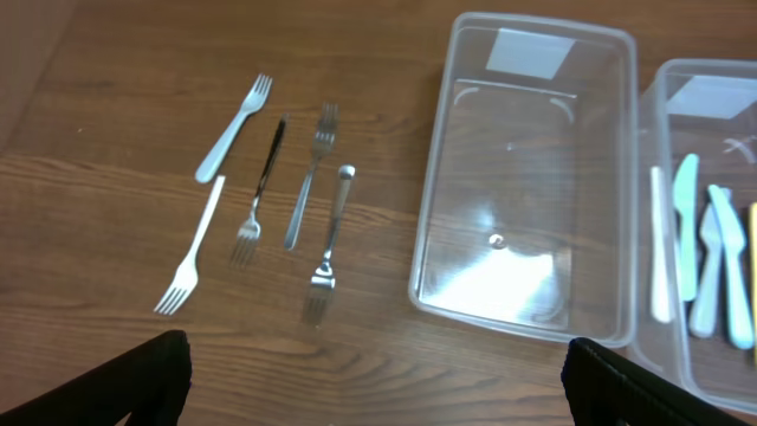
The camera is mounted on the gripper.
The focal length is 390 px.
Is moving up or moving down in the wrist cam view what aims the gripper at the white label at (529, 53)?
Answer: up
What's the sideways correction so the jaws line up with the metal utensil handle at (345, 170), in cm? A rough figure will do.
Answer: left 4
remaining gripper advance to the metal utensil handle at (345, 170), in cm? A rough figure will do. Just the number.
Answer: 36
Q: lateral offset of the container at (526, 271) from the end effector's fingertips. In cm, please. A rough figure will do.
Answer: right 16
